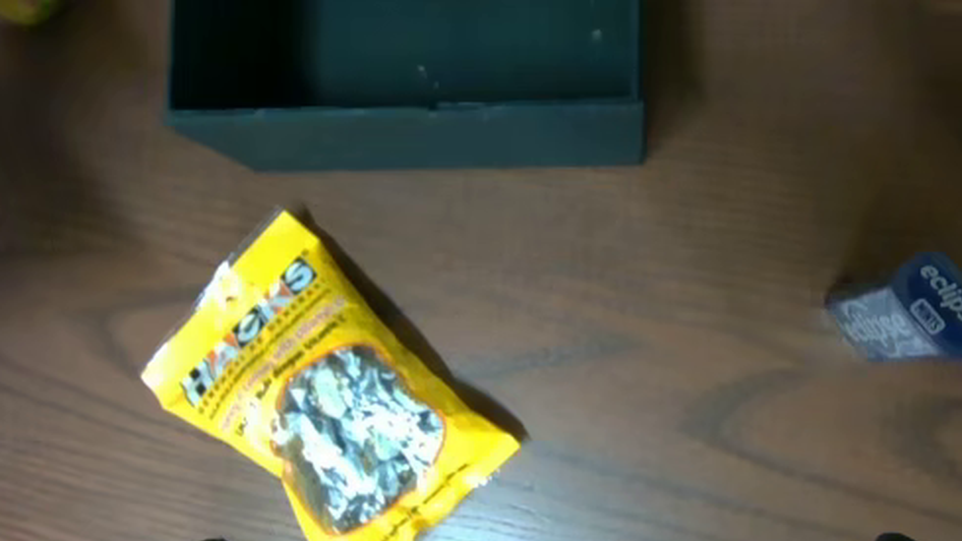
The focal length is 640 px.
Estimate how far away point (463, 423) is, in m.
0.302
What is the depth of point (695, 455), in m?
0.307
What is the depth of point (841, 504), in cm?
29.8
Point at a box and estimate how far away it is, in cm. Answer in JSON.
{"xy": [323, 85], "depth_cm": 33.0}
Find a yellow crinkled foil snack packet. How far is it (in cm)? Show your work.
Pixel: (284, 370)
Endpoints: (206, 288), (433, 523)
Size in pixels = sqrt((433 - 206)^2 + (523 - 288)^2) = 327 px
Physical size ≈ 16.4 cm
Depth = focal length * physical size / size in pixels = 640 * 16.4 / 327 = 32.1 cm
